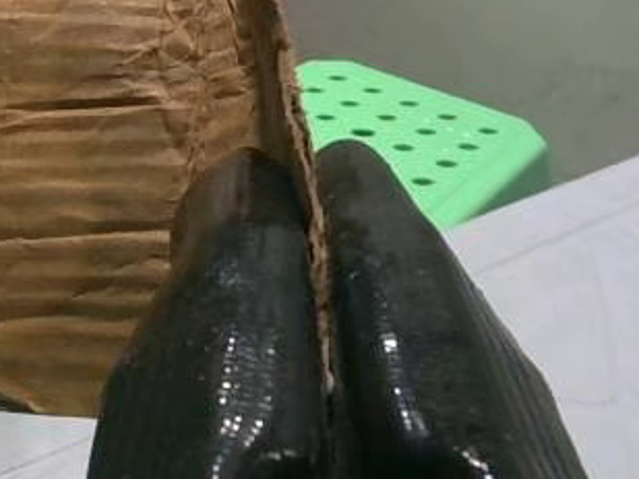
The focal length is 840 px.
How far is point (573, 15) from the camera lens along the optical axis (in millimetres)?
819

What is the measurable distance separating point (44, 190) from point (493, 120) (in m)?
0.695

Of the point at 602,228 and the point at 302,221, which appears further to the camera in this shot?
the point at 602,228

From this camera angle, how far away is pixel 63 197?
0.130 m

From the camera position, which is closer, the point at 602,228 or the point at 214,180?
the point at 214,180

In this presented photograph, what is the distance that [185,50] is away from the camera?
134 mm

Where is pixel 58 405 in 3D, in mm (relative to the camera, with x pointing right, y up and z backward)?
(-39, -25, -126)

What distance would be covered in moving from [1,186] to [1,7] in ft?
0.111

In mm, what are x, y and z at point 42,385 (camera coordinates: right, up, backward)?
(-42, -22, -127)

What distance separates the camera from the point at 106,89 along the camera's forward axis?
0.134 meters

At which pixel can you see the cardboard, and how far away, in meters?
(87, 213), 0.129 meters

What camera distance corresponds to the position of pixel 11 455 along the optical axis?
22.1 centimetres

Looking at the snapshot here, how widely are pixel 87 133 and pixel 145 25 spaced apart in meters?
0.021

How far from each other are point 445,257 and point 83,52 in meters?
0.085

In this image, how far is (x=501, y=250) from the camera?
0.331m

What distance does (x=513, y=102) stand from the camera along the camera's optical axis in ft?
2.886

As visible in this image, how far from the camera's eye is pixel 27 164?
13.2 cm
